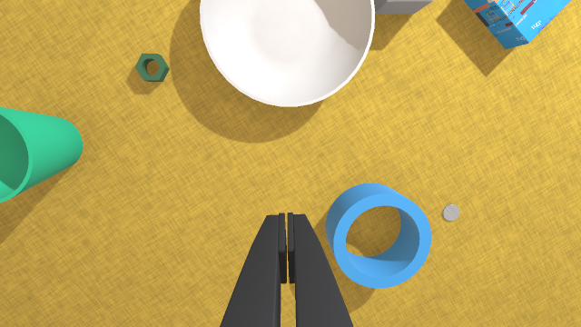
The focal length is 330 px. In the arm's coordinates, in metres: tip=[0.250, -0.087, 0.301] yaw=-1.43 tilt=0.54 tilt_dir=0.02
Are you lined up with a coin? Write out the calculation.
Coin: pixel (450, 212)
Where the gripper would land: (274, 147)
Offset right in the image ≈ 0.200 m
Offset up in the image ≈ -0.083 m
Image right, in the arm's axes = (cos(yaw), sin(yaw)) = (cos(-1.43), sin(-1.43)) = (0.140, -0.990)
Image up, in the arm's axes = (-sin(yaw), cos(yaw)) = (0.990, 0.140)
Move = offset right × image right + offset up × image up = 0.200 × (0.140, -0.990) + (-0.083) × (0.990, 0.140) = (-0.054, -0.210) m
Target = tip + move = (0.250, -0.087) + (-0.054, -0.210) = (0.196, -0.297) m
Distance to move = √((-0.054)² + (-0.210)²) = 0.217 m
Lined up (within 0.02 m)? 0.217 ≥ 0.02, so no
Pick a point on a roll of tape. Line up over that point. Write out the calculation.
Roll of tape: pixel (394, 257)
Where the gripper would land: (274, 147)
Offset right in the image ≈ 0.127 m
Offset up in the image ≈ -0.125 m
Image right, in the arm's axes = (cos(yaw), sin(yaw)) = (cos(-1.43), sin(-1.43)) = (0.140, -0.990)
Image up, in the arm's axes = (-sin(yaw), cos(yaw)) = (0.990, 0.140)
Move = offset right × image right + offset up × image up = 0.127 × (0.140, -0.990) + (-0.125) × (0.990, 0.140) = (-0.106, -0.143) m
Target = tip + move = (0.250, -0.087) + (-0.106, -0.143) = (0.144, -0.230) m
Distance to move = √((-0.106)² + (-0.143)²) = 0.178 m
Lined up before moving (within 0.02 m)? 0.178 ≥ 0.02, so no
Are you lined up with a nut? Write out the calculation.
Nut: pixel (144, 63)
Where the gripper would land: (274, 147)
Offset right in the image ≈ -0.125 m
Offset up in the image ≈ 0.090 m
Image right, in the arm's axes = (cos(yaw), sin(yaw)) = (cos(-1.43), sin(-1.43)) = (0.140, -0.990)
Image up, in the arm's axes = (-sin(yaw), cos(yaw)) = (0.990, 0.140)
Move = offset right × image right + offset up × image up = -0.125 × (0.140, -0.990) + 0.090 × (0.990, 0.140) = (0.072, 0.136) m
Target = tip + move = (0.250, -0.087) + (0.072, 0.136) = (0.322, 0.049) m
Distance to move = √(0.072² + 0.136²) = 0.154 m
Lined up (within 0.02 m)? 0.154 ≥ 0.02, so no
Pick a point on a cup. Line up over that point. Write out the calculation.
Cup: pixel (44, 147)
Where the gripper would land: (274, 147)
Offset right in the image ≈ -0.190 m
Offset up in the image ≈ 0.017 m
Image right, in the arm's axes = (cos(yaw), sin(yaw)) = (cos(-1.43), sin(-1.43)) = (0.140, -0.990)
Image up, in the arm's axes = (-sin(yaw), cos(yaw)) = (0.990, 0.140)
Move = offset right × image right + offset up × image up = -0.190 × (0.140, -0.990) + 0.017 × (0.990, 0.140) = (-0.010, 0.190) m
Target = tip + move = (0.250, -0.087) + (-0.010, 0.190) = (0.240, 0.103) m
Distance to move = √((-0.010)² + 0.190²) = 0.190 m
Lined up before moving (within 0.02 m)? 0.190 ≥ 0.02, so no
